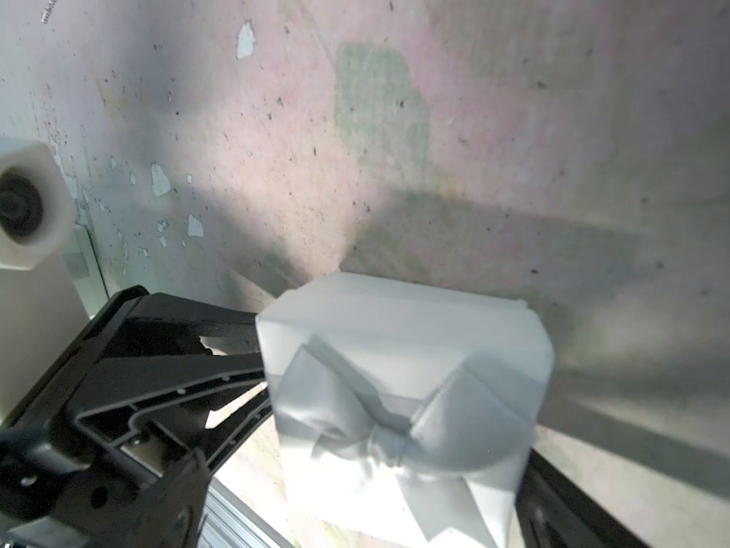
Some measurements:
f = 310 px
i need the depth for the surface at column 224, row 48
about 12.7 centimeters

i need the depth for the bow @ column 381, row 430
about 8.2 centimeters

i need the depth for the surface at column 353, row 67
about 10.3 centimeters

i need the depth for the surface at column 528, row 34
about 7.9 centimeters

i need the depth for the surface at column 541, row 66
about 8.0 centimeters

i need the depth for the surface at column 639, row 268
about 8.1 centimeters

